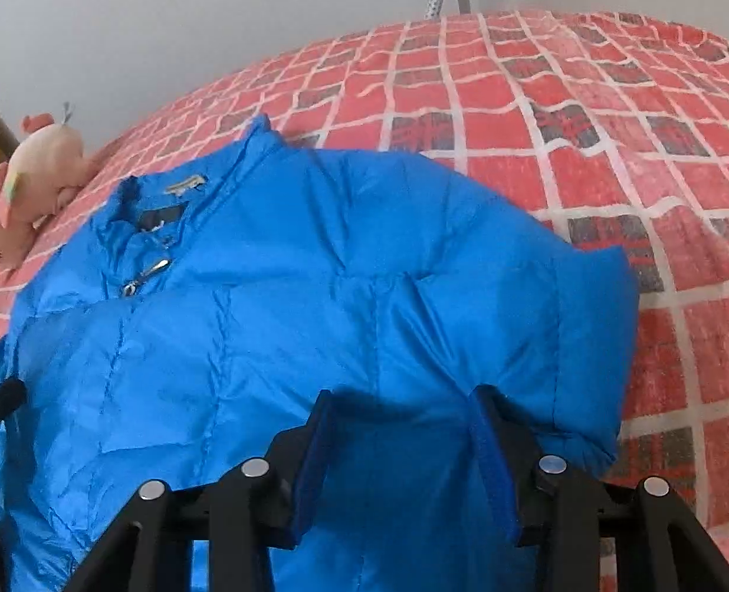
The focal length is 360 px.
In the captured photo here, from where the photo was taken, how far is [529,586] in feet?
0.227

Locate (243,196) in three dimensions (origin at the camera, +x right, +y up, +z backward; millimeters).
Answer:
(-70, 57, -195)

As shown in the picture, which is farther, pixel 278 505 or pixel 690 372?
pixel 690 372

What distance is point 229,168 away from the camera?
0.708 ft

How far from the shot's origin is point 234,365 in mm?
135

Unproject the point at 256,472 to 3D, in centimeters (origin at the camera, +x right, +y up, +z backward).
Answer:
(-2.6, -4.0, -7.4)

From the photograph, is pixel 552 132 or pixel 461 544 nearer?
pixel 461 544

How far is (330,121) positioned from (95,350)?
222 millimetres

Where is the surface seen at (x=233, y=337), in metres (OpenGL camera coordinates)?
(-0.053, -0.016, -0.140)

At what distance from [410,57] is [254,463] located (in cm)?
35.0

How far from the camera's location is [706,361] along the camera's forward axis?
9.3 centimetres

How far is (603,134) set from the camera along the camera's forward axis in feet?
0.554

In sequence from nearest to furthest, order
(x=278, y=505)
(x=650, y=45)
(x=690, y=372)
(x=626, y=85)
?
(x=278, y=505)
(x=690, y=372)
(x=626, y=85)
(x=650, y=45)

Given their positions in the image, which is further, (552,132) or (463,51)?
(463,51)

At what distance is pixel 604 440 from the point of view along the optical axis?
83mm

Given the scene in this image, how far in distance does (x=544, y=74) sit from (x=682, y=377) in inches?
9.59

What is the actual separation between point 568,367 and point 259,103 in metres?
0.363

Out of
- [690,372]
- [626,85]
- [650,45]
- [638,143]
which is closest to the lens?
[690,372]

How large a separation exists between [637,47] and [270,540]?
46.2 centimetres

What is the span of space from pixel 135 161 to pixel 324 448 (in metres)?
0.457

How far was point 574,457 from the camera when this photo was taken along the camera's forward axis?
83 millimetres

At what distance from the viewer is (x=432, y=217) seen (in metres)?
0.146

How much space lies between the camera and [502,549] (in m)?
0.079
